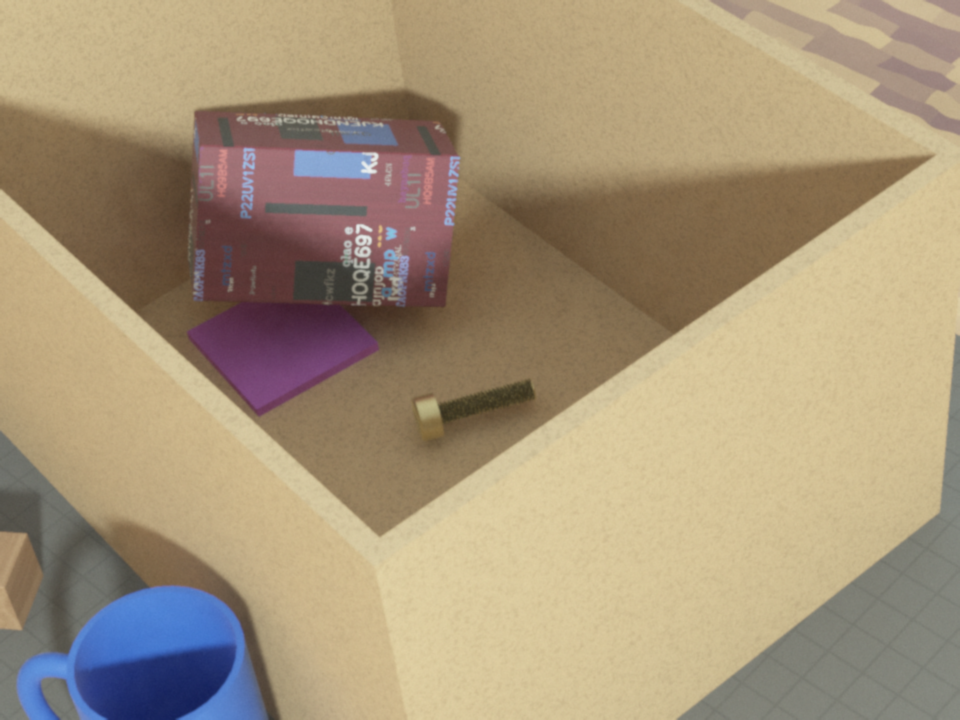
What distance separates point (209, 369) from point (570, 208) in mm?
207

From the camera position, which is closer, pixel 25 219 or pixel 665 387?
pixel 665 387

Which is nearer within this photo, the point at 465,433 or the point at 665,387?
the point at 665,387

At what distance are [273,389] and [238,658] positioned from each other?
262 mm

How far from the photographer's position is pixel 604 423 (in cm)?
76.2

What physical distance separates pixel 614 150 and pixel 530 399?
13.1cm

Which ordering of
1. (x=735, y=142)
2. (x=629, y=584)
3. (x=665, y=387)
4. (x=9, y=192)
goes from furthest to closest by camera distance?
(x=9, y=192)
(x=735, y=142)
(x=629, y=584)
(x=665, y=387)

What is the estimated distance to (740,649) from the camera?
0.93m

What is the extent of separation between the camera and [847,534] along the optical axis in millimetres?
938

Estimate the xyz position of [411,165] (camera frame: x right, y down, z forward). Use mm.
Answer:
(-34, -97, 1050)

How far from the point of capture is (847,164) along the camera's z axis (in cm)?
88.6

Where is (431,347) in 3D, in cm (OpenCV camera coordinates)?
(-2.5, -0.7, 109.5)

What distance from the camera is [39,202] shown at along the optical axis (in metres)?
1.05

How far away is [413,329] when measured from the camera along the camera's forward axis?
110.6 centimetres

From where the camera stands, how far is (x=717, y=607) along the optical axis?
2.930 feet

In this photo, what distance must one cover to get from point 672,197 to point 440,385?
158 mm

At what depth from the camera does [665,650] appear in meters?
0.88
